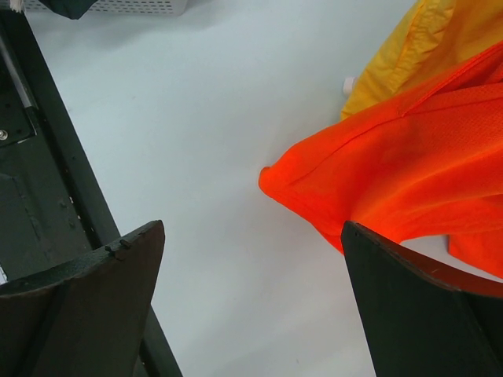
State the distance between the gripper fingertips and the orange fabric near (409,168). approximately 15.5 cm
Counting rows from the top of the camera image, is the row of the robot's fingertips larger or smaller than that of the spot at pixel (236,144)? larger
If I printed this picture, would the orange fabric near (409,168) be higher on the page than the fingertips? yes
